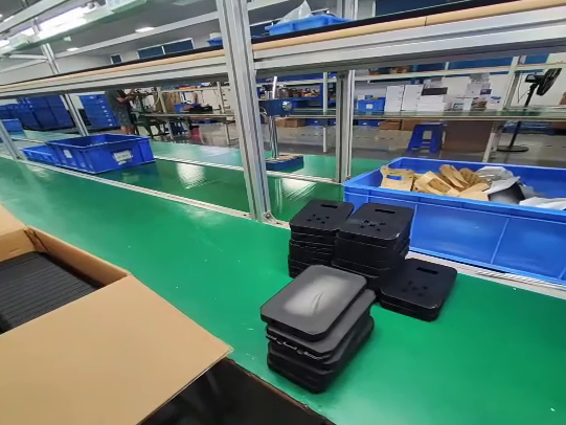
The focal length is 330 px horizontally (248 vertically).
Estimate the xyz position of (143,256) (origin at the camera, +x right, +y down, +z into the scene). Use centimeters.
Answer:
(-33.7, 14.2, 78.2)

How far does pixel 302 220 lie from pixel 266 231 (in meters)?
0.262

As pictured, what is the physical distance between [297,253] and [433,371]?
28.8cm

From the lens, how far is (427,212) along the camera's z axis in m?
0.622

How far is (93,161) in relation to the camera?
5.327 feet

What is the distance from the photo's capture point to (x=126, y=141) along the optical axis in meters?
1.648

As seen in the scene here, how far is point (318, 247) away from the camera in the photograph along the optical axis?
0.546 meters

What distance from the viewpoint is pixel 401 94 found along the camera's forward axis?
3.958m

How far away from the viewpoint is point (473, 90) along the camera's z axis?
3539 mm

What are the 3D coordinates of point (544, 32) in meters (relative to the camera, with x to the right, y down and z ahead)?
(0.466, -0.423, 0.602)

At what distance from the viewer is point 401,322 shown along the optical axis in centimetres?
48.0

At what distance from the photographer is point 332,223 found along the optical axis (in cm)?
54.4

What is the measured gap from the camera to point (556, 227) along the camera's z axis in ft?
1.691

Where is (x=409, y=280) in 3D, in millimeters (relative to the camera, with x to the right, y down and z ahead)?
(201, 146, 517)
